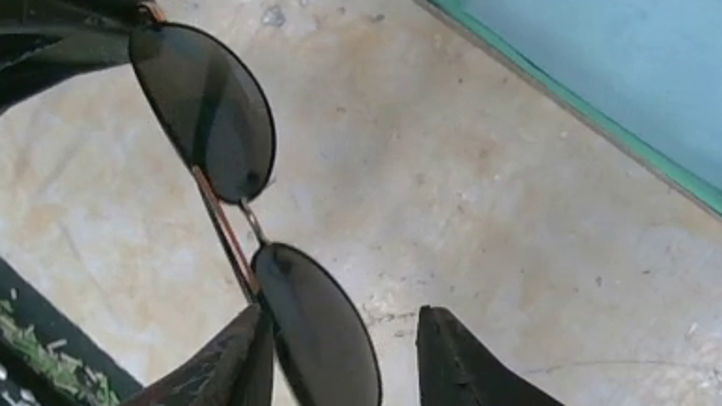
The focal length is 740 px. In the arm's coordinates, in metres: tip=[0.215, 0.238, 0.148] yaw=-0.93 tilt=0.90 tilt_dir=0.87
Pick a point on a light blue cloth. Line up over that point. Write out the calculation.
Light blue cloth: at (689, 36)
Where the gripper would land: (450, 269)
Gap right in the image ≈ 0.084 m
Gap up in the image ≈ 0.082 m
Image right, in the arm's axes = (cos(yaw), sin(yaw)) = (cos(-0.93), sin(-0.93)) = (0.598, -0.802)
Image up, in the arm's axes = (-sin(yaw), cos(yaw)) = (0.802, 0.598)
Move = gap right × image right + gap up × image up = 0.084 × (0.598, -0.802) + 0.082 × (0.802, 0.598) = (0.116, -0.018) m
Target = tip + move = (0.215, 0.238) + (0.116, -0.018) = (0.331, 0.220) m
Length of the move = √(0.116² + (-0.018)²) = 0.117 m
Lined up to begin with (within 0.02 m)? 0.117 ≥ 0.02, so no
